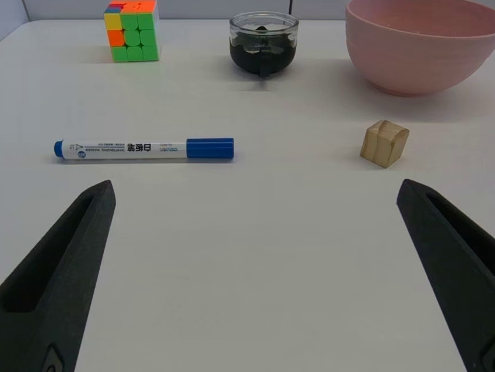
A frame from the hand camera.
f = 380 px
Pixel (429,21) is 5.1 centimetres above the work surface.
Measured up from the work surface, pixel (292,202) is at 0.0 centimetres.
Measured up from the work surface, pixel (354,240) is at 0.0 centimetres.
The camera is 17.7 centimetres above the work surface.
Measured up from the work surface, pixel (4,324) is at 11.5 centimetres.
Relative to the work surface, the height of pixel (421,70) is 3.9 centimetres.
